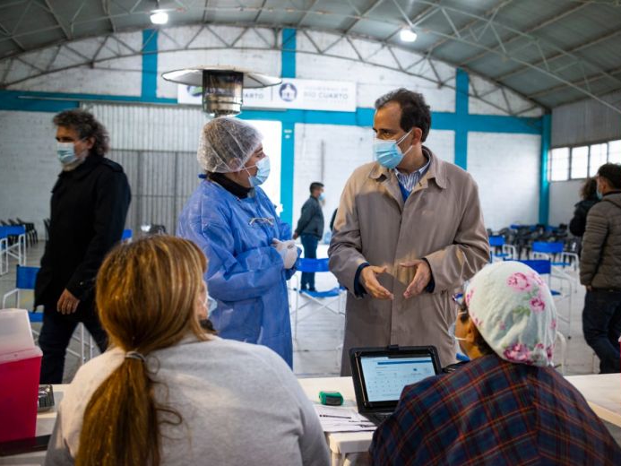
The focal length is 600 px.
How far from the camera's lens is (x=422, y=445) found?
121 cm

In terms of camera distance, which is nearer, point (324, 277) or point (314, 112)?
point (324, 277)

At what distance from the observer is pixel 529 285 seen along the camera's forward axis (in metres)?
1.16

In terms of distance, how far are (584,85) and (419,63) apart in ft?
13.7

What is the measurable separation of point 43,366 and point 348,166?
13446 mm

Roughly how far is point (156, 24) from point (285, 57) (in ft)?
10.7

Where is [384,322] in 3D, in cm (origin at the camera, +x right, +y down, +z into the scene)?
(28, 34, 224)

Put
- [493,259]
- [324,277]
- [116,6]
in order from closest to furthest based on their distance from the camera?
[493,259]
[324,277]
[116,6]

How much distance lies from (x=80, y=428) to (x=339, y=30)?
51.0ft

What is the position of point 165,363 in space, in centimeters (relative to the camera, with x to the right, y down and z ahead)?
(-24, 21, 98)

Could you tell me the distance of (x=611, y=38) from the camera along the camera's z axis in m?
11.9

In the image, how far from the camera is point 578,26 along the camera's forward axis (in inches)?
468

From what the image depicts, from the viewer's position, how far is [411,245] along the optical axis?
7.33 ft

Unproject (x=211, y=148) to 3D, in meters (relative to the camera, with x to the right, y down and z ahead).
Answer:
(-0.38, -0.32, 2.25)

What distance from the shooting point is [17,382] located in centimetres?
146

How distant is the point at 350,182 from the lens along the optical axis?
2356 millimetres

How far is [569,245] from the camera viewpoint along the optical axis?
41.1 ft

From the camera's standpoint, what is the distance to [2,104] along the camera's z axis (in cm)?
1444

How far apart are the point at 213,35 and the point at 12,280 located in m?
8.75

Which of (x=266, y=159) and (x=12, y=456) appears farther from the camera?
(x=266, y=159)

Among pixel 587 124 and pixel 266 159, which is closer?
pixel 266 159

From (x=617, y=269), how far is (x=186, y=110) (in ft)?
42.7

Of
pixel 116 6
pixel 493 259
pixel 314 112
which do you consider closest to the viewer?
pixel 493 259
